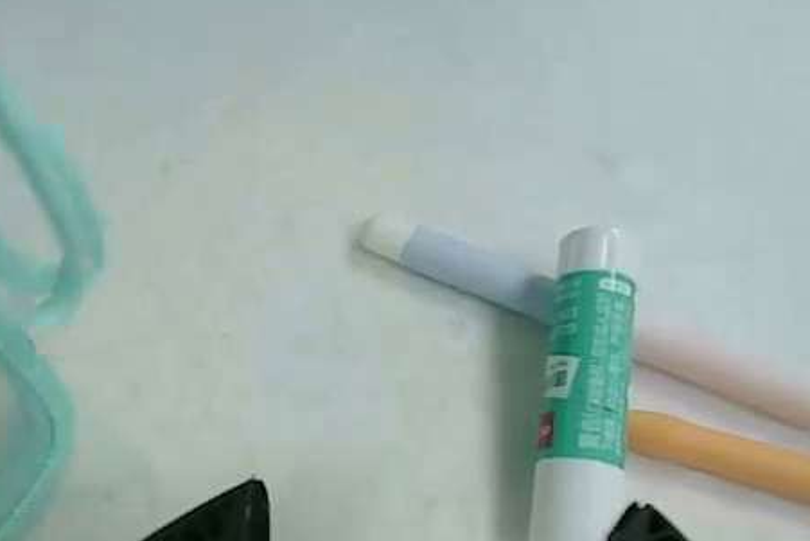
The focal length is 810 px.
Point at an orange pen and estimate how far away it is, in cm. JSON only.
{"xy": [746, 464], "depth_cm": 20.6}
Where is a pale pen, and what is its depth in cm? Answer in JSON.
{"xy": [494, 275], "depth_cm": 23.2}
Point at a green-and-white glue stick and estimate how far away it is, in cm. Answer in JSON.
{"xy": [579, 383], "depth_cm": 19.4}
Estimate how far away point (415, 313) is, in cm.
23.7
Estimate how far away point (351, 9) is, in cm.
30.3
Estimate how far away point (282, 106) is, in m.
0.279
